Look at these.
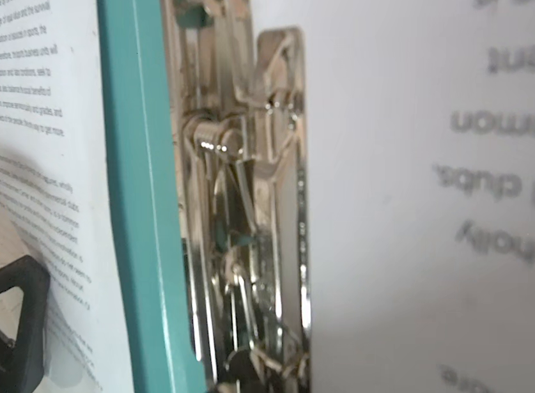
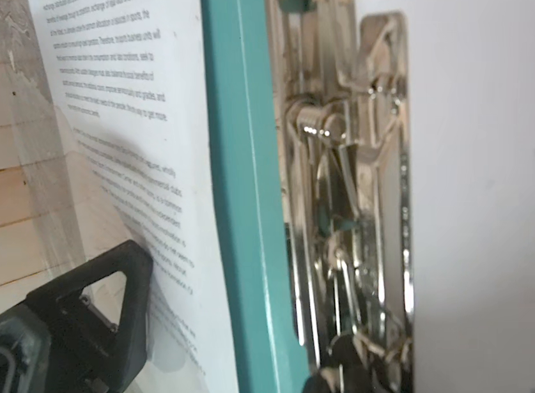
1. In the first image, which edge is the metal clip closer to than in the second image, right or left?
left
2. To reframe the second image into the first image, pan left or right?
right
